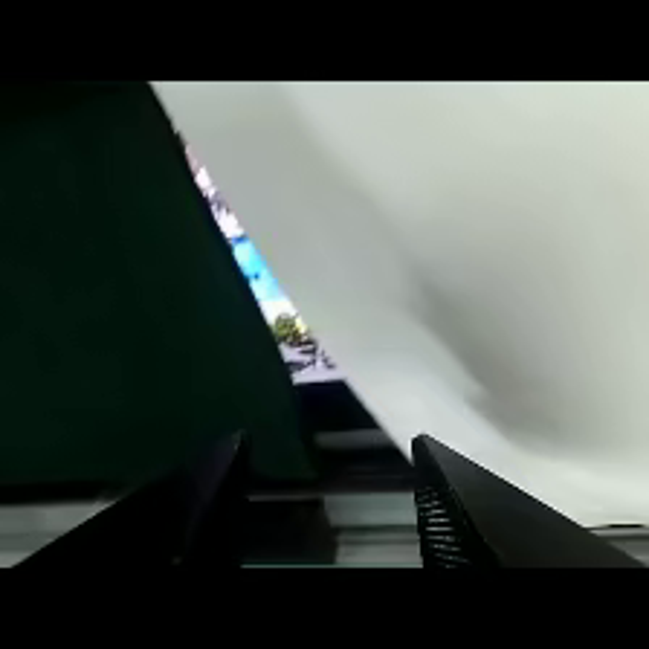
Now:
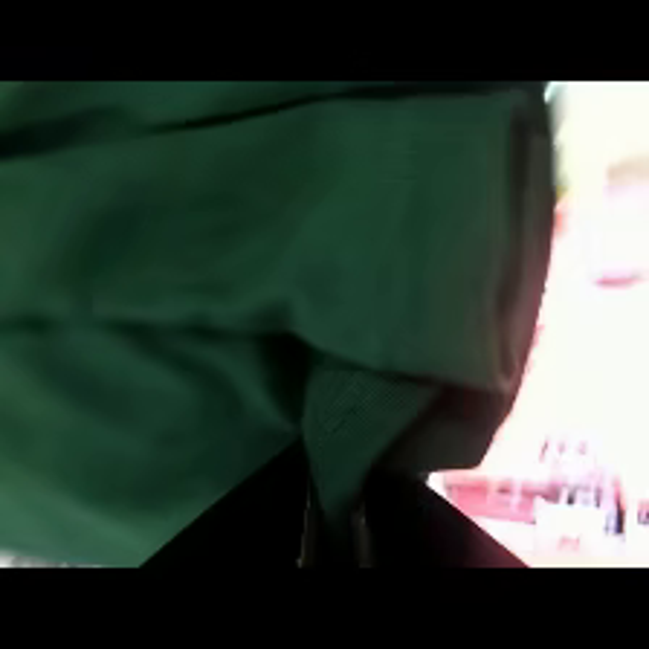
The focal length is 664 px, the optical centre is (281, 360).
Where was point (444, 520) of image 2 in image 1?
on the gripper
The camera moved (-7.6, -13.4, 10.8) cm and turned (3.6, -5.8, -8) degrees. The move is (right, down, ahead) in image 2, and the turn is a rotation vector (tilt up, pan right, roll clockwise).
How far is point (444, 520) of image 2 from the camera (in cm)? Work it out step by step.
In image 1: it moves with the camera, so can't triangulate
Estimated depth ~ 11.9 cm
